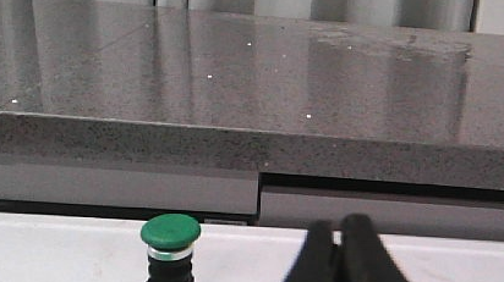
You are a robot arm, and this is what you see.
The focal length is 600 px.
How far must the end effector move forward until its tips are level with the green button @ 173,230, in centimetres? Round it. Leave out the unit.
24
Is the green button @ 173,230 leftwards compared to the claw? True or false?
true
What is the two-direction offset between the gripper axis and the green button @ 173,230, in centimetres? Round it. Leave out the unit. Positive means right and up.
[-11, -15]
